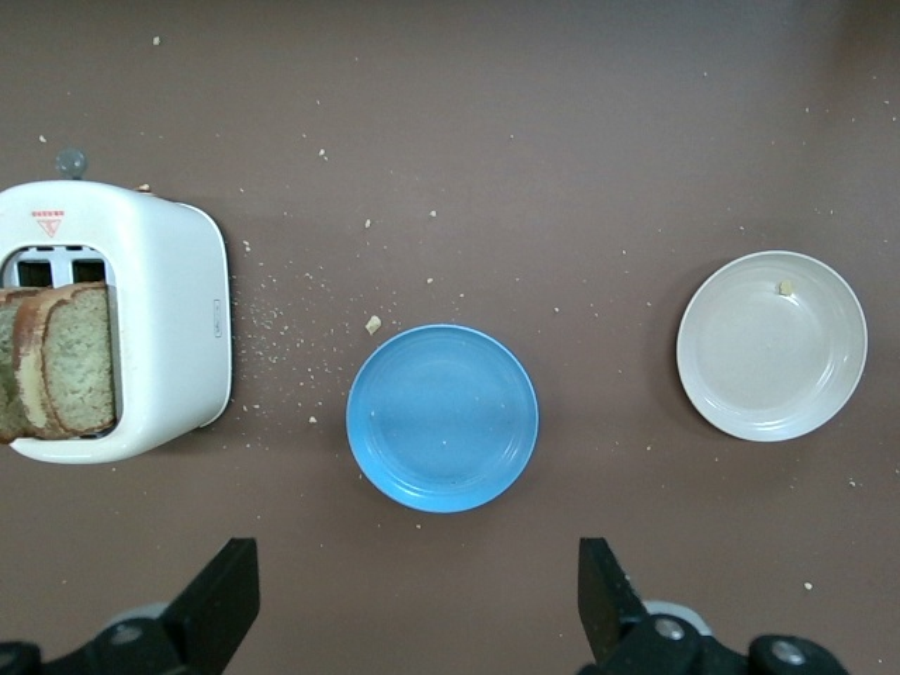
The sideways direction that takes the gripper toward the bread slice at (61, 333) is left.
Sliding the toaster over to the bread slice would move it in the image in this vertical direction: down.
